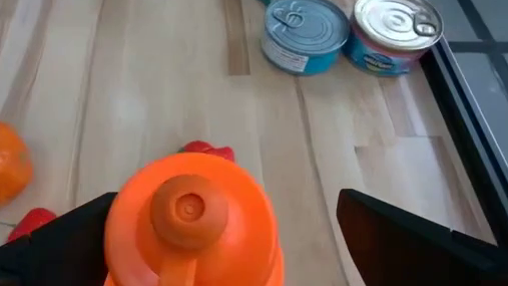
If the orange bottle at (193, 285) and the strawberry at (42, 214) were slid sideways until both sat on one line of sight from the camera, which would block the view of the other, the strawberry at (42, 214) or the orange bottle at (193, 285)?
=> the orange bottle
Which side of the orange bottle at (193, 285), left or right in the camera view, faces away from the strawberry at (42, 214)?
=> right
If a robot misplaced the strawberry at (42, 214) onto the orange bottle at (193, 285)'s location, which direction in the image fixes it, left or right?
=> left
